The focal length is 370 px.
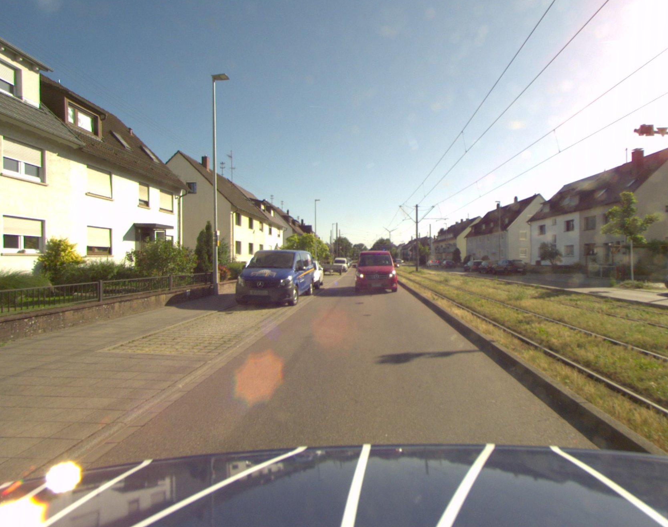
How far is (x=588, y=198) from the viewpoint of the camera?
3675cm

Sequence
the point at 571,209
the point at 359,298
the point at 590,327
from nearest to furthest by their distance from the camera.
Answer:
the point at 590,327, the point at 359,298, the point at 571,209

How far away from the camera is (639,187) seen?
2912 centimetres

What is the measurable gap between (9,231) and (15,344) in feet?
29.3

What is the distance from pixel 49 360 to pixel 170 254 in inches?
287

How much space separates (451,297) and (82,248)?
619 inches

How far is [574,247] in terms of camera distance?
38.0 metres

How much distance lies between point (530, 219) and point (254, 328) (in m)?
49.1

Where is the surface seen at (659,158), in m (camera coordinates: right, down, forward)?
(29.70, -9.48, 30.44)

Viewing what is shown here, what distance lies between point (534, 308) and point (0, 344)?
12.7 meters

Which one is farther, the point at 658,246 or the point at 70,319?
the point at 658,246

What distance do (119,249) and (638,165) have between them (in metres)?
41.1

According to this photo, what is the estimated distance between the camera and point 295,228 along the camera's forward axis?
206 feet

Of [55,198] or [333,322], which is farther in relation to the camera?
[55,198]

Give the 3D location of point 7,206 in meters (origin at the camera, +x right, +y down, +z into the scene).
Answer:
(-10.85, -1.90, 13.41)

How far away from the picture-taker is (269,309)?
39.2ft

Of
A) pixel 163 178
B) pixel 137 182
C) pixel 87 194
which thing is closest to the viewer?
pixel 87 194

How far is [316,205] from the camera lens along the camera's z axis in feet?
146

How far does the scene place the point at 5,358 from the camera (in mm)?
6381

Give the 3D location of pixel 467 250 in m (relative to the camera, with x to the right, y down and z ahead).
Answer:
(29.49, -2.77, 77.27)

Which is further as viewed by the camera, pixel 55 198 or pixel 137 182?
pixel 137 182

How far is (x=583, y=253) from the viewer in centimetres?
3582

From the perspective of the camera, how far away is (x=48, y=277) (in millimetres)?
13833
